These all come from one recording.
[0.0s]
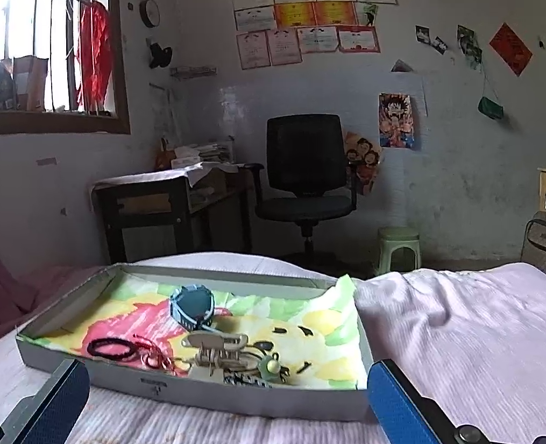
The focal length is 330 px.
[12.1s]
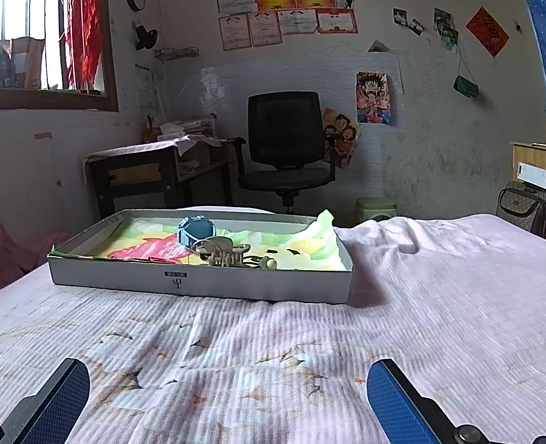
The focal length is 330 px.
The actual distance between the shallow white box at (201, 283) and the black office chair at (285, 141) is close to 1772 millimeters.
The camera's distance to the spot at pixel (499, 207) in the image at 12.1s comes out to 1367 millimeters.
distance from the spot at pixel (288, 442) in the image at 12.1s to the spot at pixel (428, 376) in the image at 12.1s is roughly 123 millimeters
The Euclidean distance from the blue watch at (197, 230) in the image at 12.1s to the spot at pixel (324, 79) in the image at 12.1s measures 2011 millimeters.
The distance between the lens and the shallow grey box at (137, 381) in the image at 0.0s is 234 millimeters.
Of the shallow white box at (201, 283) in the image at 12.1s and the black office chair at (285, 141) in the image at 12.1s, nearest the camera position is the shallow white box.
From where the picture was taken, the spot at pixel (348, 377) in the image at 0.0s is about 290 millimeters away.
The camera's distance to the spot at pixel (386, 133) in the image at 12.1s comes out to 2197 millimeters.
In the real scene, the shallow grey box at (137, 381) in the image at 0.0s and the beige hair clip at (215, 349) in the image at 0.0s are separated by 74 millimeters, point to point.
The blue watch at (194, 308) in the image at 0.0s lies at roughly 376 millimeters from the camera.
